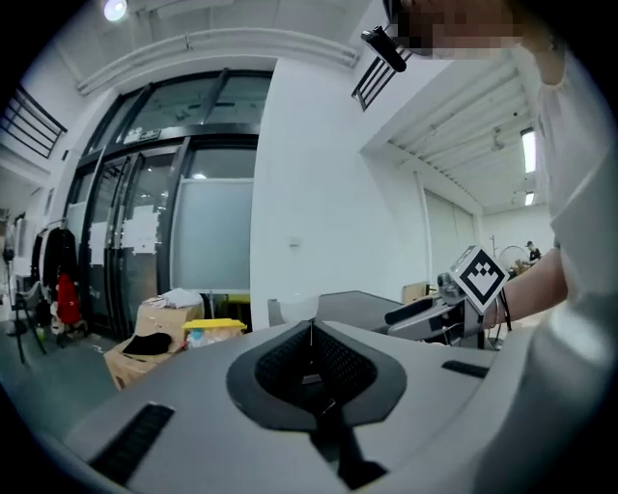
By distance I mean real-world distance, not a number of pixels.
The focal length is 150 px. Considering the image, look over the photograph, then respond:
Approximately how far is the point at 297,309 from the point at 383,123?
1.842 metres

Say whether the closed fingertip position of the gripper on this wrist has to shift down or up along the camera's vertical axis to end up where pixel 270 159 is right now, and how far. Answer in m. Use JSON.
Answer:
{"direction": "up", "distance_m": 0.930}

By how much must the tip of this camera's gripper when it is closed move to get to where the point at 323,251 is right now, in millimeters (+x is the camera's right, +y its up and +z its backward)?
(134, 38, -1244)

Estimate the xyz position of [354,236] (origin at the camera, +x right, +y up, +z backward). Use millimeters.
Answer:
(487, 134, -1464)

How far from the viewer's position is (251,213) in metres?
1.174

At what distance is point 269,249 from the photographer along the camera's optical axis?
1.216 metres

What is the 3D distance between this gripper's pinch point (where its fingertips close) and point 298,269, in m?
1.179

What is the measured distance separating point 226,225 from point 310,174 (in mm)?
1033

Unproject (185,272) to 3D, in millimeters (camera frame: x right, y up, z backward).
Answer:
(-1298, -244, -1278)

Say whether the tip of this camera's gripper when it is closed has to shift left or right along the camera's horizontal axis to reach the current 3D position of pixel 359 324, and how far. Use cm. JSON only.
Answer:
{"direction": "right", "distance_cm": 17.5}

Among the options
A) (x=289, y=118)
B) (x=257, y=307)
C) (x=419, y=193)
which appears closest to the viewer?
(x=257, y=307)

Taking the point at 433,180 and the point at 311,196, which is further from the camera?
the point at 433,180

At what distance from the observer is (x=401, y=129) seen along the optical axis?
4.474 feet

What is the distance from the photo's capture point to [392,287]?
1.585m

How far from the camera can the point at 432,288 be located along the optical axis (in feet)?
5.432

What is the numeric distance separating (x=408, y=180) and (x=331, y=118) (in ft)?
4.707

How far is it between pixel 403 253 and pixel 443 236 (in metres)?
1.643

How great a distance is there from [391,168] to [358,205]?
93.2cm

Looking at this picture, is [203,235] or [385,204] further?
[385,204]

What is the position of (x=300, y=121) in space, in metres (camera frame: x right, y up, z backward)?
(-0.083, 1.517, -1.382)

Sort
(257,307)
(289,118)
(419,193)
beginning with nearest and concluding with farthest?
(257,307)
(289,118)
(419,193)

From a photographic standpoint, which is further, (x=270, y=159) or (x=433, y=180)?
(x=433, y=180)

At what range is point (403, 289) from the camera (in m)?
1.637

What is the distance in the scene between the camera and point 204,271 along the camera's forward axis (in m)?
1.340

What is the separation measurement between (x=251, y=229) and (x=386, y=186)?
1694mm

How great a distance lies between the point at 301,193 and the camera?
132.8 cm

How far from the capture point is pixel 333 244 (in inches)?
54.71
